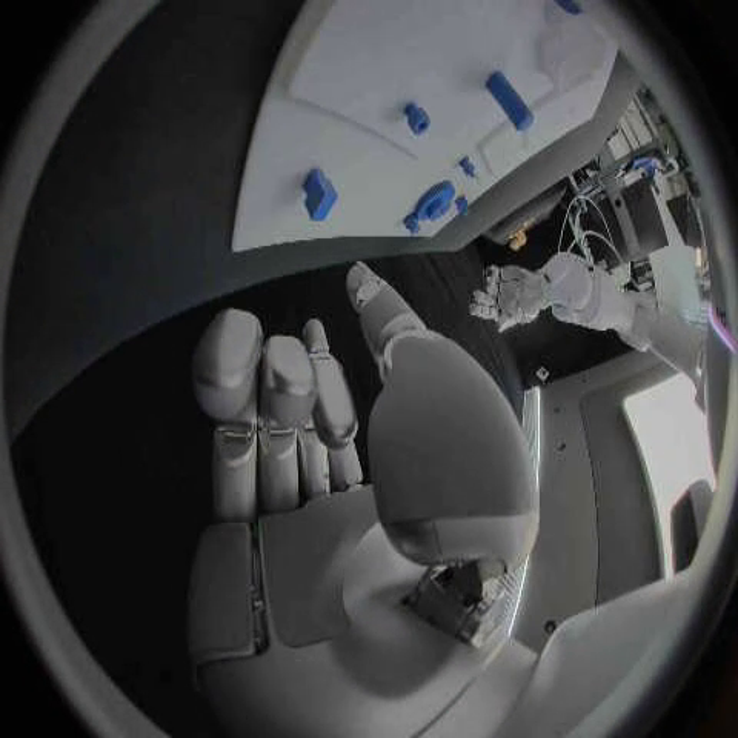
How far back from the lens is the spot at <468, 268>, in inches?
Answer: 72.0
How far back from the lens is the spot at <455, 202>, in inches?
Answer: 10.7
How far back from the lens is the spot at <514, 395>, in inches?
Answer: 76.3
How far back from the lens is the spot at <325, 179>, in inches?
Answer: 4.6
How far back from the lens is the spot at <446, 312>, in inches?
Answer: 52.9
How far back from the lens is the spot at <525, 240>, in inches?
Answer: 55.7
